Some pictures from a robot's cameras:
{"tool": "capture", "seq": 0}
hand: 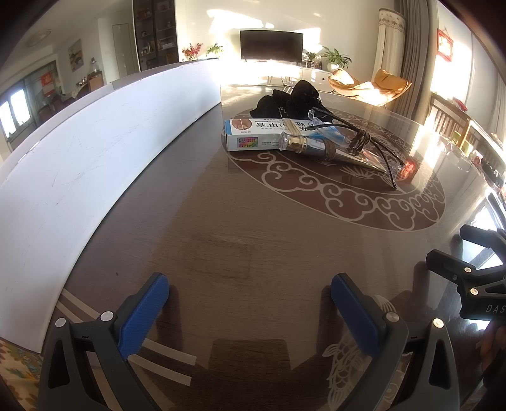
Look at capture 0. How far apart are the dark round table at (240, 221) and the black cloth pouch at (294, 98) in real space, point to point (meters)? approximately 0.190 m
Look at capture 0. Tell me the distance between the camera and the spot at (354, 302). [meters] approximately 0.081 m
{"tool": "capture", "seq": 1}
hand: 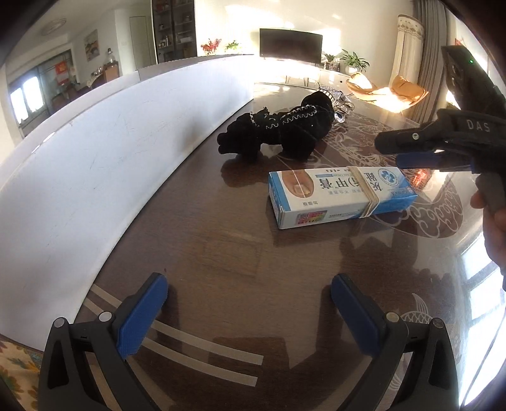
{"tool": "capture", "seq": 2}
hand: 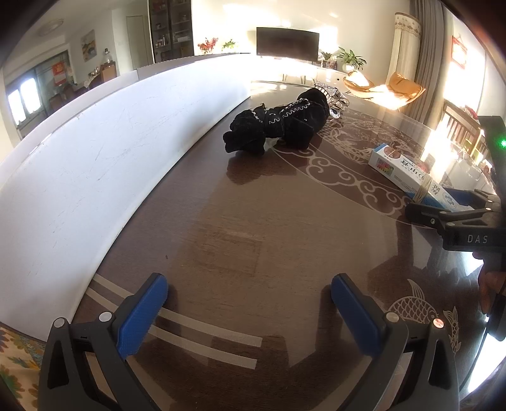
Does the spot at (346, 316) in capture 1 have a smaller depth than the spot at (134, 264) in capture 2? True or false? true
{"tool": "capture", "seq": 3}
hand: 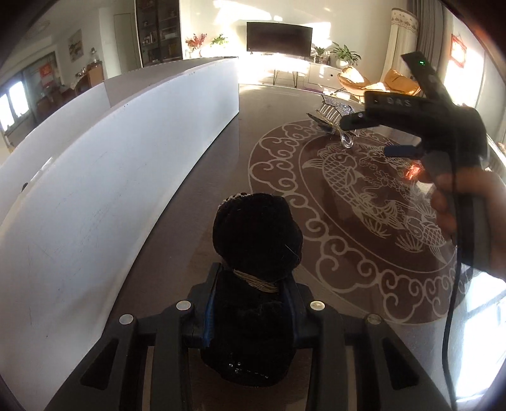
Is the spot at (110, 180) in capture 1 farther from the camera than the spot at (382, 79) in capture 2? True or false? false
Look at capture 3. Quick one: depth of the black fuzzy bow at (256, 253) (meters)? approximately 0.096 m
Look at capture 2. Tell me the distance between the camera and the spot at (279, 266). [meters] approximately 0.118 m
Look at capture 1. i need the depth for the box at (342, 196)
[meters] approximately 0.126 m
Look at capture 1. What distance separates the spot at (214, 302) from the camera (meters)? approximately 0.104 m
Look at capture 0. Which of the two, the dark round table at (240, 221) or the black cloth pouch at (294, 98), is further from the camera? the black cloth pouch
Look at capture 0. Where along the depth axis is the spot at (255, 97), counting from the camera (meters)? approximately 0.397 m
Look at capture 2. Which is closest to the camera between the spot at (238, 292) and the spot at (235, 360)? the spot at (235, 360)
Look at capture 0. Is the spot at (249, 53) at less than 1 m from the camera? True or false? false
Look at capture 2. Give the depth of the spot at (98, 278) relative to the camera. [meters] approximately 0.105 m
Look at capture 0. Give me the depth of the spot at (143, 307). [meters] approximately 0.078 m
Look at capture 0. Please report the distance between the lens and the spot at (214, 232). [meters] approximately 0.152 m
